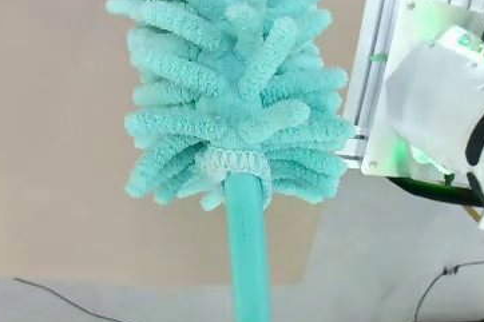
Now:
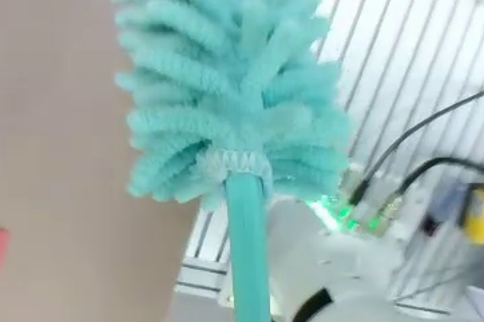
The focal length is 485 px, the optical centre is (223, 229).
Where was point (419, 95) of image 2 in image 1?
out of view
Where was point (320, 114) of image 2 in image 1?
moved
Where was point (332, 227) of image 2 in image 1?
[476, 59]
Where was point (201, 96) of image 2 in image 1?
moved
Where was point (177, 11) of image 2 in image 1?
moved
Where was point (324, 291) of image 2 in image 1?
out of view
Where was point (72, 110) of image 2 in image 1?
out of view
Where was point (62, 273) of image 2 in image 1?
hidden
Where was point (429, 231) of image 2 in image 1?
out of view
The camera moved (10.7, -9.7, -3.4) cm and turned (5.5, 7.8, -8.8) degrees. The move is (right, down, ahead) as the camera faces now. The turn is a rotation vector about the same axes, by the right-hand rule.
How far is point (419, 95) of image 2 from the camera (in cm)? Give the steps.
Same point in image 1: out of view, so can't triangulate
Estimated depth ≈ 57.0 cm
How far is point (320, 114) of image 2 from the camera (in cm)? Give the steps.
Same point in image 1: it moved, so can't triangulate
Estimated depth ≈ 13.4 cm
